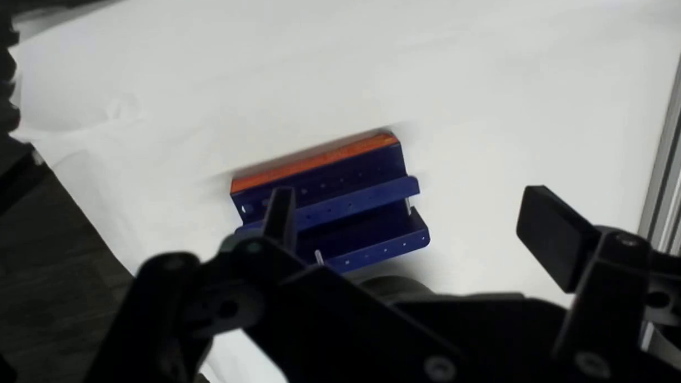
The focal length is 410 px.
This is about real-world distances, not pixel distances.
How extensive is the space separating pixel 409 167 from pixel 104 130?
337mm

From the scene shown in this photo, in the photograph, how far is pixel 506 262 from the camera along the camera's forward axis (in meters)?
0.587

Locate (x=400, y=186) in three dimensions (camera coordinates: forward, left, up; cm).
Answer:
(45.2, -6.6, 0.6)

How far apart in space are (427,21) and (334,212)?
22.3cm

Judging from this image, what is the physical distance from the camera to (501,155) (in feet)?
1.659

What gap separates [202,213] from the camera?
48.5 cm

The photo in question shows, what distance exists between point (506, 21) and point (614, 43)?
137 mm

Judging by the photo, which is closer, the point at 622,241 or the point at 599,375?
the point at 599,375

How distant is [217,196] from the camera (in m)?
0.479

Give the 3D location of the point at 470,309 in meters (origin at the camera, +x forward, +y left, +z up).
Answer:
(0.091, -0.029, -0.027)

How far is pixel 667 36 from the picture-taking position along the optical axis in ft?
1.489

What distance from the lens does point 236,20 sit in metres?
0.392

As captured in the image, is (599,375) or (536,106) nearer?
(599,375)

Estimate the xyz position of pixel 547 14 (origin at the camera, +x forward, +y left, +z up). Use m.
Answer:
(0.430, -0.219, 0.188)

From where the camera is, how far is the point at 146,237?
0.490m

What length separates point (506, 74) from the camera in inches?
18.03

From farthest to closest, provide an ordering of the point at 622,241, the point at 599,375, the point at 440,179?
the point at 440,179
the point at 622,241
the point at 599,375

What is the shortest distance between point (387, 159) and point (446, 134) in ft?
0.276

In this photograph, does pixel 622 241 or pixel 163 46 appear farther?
pixel 163 46

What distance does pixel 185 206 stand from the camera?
47.8 cm

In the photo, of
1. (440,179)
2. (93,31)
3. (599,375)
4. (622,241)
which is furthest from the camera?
(440,179)

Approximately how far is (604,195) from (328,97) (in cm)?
40.4

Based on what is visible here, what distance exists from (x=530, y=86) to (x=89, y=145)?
487 millimetres
